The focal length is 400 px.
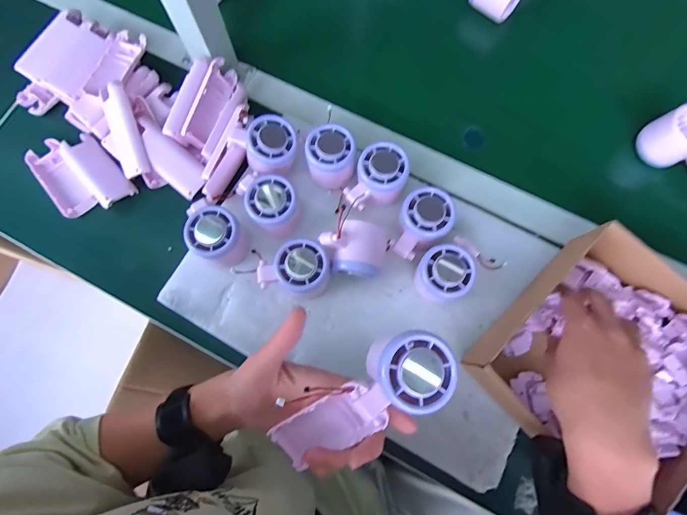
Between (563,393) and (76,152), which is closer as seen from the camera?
(563,393)

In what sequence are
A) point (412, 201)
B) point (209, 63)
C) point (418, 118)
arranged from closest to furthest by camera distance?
point (412, 201) → point (209, 63) → point (418, 118)

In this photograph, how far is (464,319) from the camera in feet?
1.465

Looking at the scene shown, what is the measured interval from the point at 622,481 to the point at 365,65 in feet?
3.145

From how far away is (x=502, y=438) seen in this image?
41.3 centimetres

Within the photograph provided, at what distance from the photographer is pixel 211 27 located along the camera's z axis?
0.472 meters

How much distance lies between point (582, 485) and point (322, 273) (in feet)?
0.873

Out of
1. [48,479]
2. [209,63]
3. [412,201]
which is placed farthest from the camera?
[209,63]

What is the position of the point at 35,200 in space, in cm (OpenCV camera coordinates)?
(-40.1, -7.4, 52.0)

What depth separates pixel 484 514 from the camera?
52.9cm

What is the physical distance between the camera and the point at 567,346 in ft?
1.077

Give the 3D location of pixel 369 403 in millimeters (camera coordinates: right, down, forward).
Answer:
(19, 105, 288)

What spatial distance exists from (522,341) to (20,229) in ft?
2.038

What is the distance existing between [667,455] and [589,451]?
0.549 ft

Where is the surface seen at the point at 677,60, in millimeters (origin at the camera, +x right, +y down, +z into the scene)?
(553, -326, 663)

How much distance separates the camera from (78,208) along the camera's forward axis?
0.482 meters

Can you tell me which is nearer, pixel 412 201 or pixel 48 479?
pixel 48 479

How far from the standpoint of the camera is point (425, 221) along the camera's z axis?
41.7 centimetres

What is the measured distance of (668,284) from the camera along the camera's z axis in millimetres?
410

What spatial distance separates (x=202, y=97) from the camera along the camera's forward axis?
1.561ft

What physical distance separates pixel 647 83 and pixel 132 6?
101.0 cm

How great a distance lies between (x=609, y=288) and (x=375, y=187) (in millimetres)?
274

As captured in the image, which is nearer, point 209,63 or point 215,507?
point 215,507
